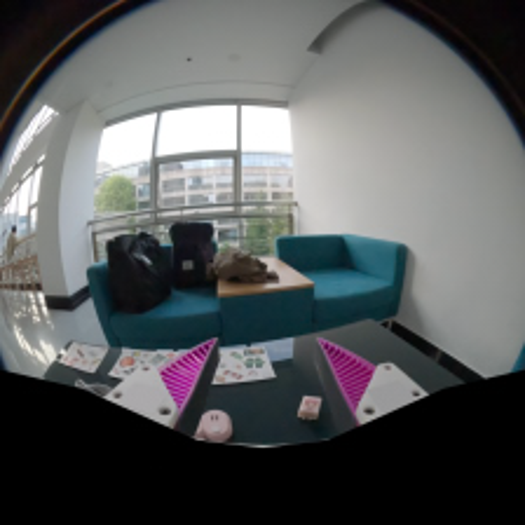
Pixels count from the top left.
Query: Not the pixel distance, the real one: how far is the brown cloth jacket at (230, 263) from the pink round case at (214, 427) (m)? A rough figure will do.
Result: 0.78 m.
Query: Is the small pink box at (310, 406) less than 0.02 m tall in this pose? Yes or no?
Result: No.
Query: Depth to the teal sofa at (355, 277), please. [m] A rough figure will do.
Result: 1.33 m.
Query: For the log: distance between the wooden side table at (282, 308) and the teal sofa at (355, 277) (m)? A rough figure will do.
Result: 0.67 m.
